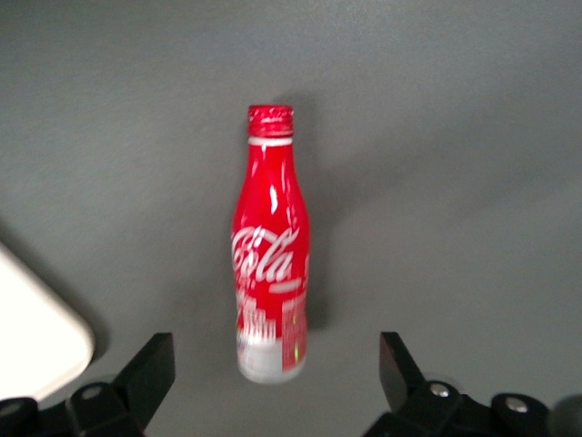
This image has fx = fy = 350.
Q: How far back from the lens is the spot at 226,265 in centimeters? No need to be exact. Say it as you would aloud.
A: Twenty-six centimetres.
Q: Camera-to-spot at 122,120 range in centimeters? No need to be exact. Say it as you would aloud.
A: Twenty-two centimetres.
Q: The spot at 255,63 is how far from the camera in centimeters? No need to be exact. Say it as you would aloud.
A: Twenty-two centimetres.
